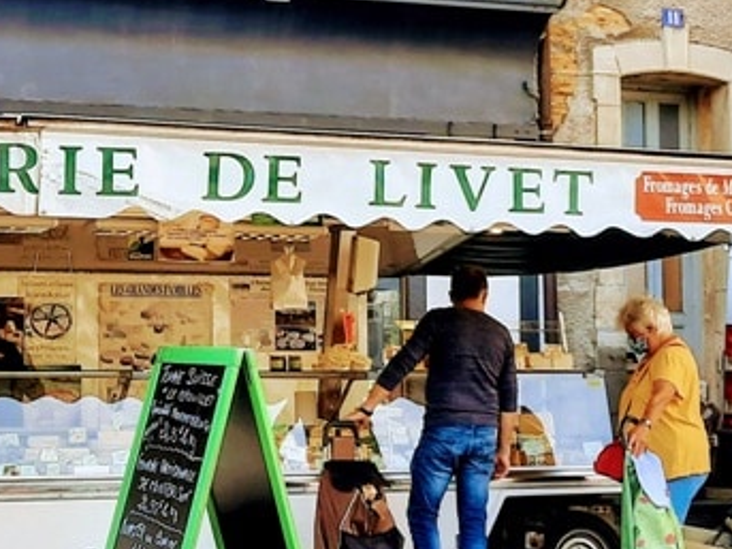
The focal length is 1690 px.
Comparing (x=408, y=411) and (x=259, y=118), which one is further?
(x=259, y=118)

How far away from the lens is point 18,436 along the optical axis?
27.2ft

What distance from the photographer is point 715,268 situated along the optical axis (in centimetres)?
1441

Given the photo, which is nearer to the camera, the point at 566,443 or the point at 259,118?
the point at 566,443

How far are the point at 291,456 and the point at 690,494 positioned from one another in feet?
6.55

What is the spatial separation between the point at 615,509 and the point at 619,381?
5153 millimetres

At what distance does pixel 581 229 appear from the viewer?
856 centimetres

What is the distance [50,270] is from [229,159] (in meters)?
3.72

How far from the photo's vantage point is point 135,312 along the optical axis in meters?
11.4

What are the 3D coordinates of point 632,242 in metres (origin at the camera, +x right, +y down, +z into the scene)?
(1.65, -0.21, 10.84)

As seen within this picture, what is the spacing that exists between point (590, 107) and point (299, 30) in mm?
2681

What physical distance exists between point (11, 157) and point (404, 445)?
2765mm

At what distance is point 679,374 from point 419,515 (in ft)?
4.86

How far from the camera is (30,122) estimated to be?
24.5 ft

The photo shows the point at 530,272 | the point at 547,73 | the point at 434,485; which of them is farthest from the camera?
the point at 547,73

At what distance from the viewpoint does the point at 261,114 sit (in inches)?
497

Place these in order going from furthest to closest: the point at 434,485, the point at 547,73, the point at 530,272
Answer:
the point at 547,73 → the point at 530,272 → the point at 434,485

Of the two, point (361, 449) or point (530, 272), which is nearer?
point (361, 449)

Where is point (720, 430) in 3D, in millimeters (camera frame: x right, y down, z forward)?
(2474, 1089, 12350)

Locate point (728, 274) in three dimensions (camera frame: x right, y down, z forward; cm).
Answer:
(254, -1, 1232)

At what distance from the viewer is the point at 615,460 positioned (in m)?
9.03

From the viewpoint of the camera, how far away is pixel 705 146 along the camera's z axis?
1473 centimetres

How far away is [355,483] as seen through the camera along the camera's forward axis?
7.92m
